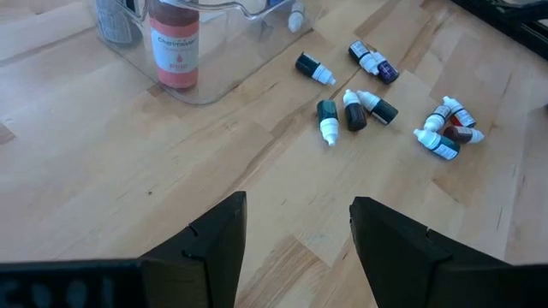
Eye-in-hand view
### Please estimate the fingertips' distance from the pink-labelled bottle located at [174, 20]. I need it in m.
0.168 m

